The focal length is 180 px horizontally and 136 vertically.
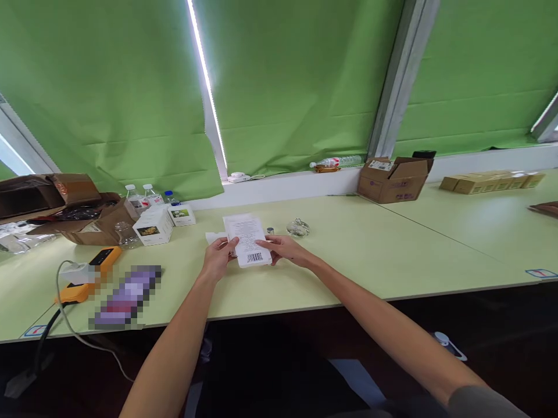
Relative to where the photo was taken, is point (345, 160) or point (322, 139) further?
point (345, 160)

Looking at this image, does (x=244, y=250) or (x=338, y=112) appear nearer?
(x=244, y=250)

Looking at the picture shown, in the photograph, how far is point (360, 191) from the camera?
0.886 m

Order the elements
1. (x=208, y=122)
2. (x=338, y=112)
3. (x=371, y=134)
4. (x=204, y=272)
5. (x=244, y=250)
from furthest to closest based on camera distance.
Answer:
(x=371, y=134) → (x=338, y=112) → (x=208, y=122) → (x=244, y=250) → (x=204, y=272)

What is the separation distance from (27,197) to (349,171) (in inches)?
50.00

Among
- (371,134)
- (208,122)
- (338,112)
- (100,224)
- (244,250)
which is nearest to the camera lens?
(244,250)

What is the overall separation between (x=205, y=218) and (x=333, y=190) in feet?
1.909

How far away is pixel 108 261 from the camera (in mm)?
437

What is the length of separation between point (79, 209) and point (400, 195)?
44.91 inches

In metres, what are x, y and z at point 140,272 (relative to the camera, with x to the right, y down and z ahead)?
(-0.329, 0.202, 0.381)

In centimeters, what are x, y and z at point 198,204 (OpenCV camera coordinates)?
(-39.2, -2.7, 82.1)

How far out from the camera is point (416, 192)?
0.809 m

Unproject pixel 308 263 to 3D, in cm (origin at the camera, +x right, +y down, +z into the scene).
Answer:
(5.6, 15.0, 40.6)

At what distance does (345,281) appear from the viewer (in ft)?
1.216

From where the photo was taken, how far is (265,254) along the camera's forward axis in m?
0.428

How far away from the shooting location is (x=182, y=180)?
0.677 m

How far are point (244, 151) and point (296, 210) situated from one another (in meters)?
0.412

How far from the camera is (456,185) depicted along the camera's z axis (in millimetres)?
890

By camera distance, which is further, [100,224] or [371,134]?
[371,134]

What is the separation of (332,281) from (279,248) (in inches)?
4.84

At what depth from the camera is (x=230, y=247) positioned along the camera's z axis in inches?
16.17

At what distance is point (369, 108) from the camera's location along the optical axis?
2.623ft

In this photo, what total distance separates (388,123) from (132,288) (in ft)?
3.708
